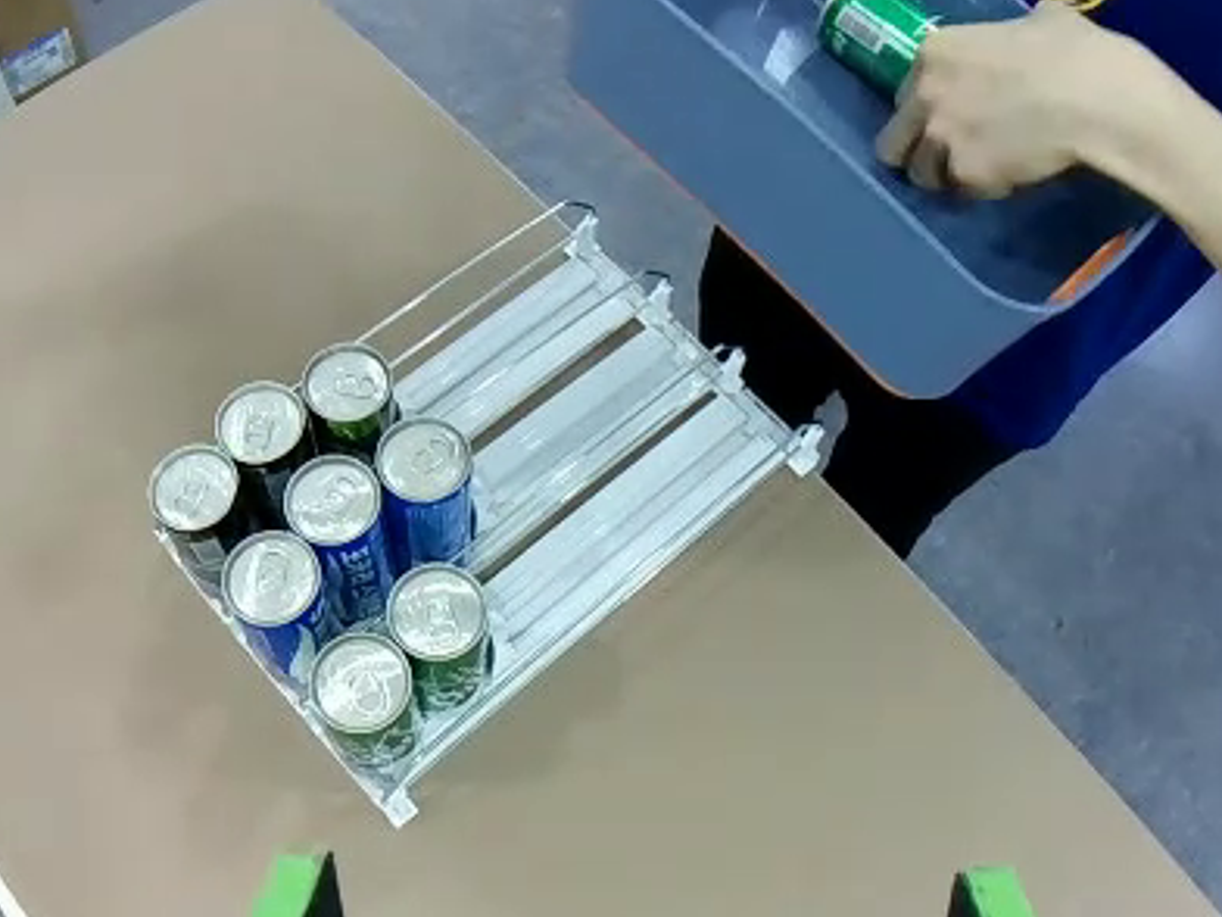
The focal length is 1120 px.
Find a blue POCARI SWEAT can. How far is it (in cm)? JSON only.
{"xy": [275, 609], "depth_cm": 55.1}
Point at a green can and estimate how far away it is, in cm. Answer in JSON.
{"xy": [871, 20], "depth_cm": 54.0}
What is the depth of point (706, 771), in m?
0.692
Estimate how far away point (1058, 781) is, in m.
0.715
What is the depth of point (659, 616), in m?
0.723
